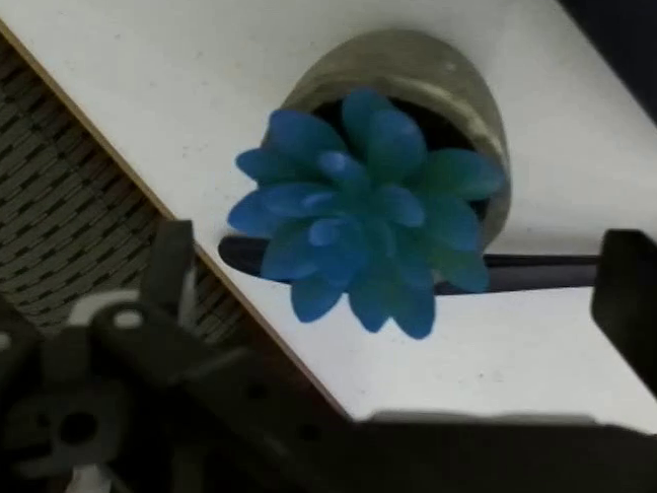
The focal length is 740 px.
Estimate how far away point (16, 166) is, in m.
0.372
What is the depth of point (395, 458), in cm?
7.7
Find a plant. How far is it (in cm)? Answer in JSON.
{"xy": [371, 204], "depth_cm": 16.7}
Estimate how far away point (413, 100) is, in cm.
17.2
